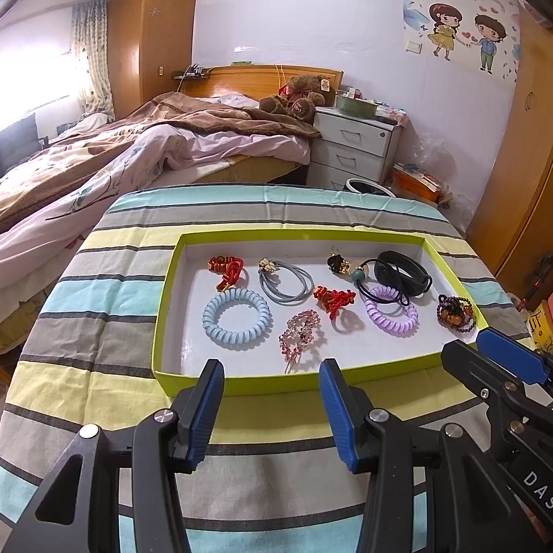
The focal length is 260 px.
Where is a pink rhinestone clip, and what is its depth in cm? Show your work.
Location: (301, 332)
Opposite edges: (282, 332), (308, 345)
Size in the image = sqrt((308 - 282)**2 + (345 - 332)**2) = 29 px
Real size ~ 2.2 cm
Distance from the camera = focal length * real size / size in the image = 260 * 2.2 / 29 = 19.7 cm
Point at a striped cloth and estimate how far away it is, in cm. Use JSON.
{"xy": [106, 297], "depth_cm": 21.2}
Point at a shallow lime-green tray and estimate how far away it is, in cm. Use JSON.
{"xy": [248, 360], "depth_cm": 18.7}
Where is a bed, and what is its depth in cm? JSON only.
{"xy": [85, 169], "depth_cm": 60.4}
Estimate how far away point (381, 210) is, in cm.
37.7
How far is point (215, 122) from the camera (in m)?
0.86
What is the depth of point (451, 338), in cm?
21.3
